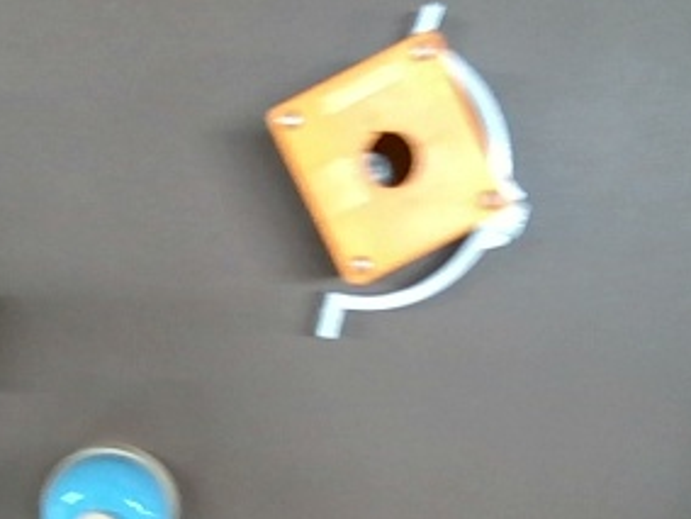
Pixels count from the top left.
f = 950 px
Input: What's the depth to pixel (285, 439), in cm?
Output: Approx. 45.0 centimetres
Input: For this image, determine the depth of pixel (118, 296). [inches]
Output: Approx. 17.4 inches
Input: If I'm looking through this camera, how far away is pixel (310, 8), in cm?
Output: Approx. 44.3 centimetres
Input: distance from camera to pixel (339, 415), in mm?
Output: Approx. 451 millimetres
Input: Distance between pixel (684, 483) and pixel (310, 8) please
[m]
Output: Approx. 0.287 metres
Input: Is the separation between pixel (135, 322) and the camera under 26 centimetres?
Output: Nope
